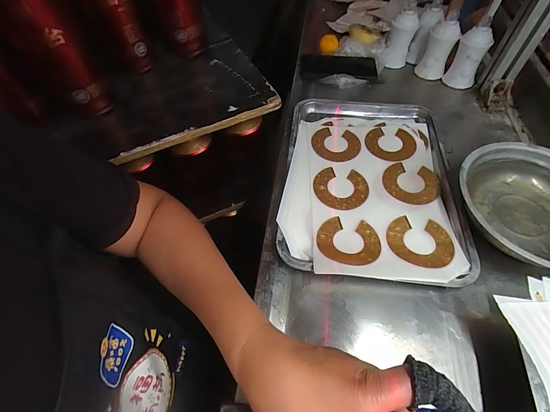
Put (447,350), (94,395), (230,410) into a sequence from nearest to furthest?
1. (94,395)
2. (230,410)
3. (447,350)

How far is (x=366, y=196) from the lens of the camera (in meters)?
0.436

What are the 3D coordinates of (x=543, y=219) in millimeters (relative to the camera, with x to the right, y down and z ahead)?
(373, 19, 395)

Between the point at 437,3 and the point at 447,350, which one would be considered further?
the point at 437,3

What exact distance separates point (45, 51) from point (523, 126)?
0.817 m

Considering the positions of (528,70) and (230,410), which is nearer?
(230,410)

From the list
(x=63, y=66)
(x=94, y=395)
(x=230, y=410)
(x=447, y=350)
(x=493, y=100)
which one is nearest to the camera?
(x=94, y=395)

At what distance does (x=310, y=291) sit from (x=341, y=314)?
0.045 metres

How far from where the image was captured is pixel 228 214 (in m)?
0.665

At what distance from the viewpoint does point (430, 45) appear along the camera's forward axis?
593mm

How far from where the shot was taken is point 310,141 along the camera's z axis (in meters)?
0.498

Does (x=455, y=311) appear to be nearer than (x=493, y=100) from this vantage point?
Yes

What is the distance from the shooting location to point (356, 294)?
360 mm

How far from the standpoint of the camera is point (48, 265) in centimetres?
18.8

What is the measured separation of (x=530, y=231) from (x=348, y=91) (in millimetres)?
397

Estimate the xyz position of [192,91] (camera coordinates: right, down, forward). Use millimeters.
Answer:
(-147, -205, 509)

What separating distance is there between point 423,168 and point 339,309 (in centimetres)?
27.2

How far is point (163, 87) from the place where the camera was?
20.21 inches

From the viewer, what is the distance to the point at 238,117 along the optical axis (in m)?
0.439

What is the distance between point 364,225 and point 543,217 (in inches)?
9.78

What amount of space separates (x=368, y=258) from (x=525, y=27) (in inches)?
18.94

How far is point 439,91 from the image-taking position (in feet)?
1.994

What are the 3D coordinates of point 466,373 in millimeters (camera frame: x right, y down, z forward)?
(208, 182, 310)
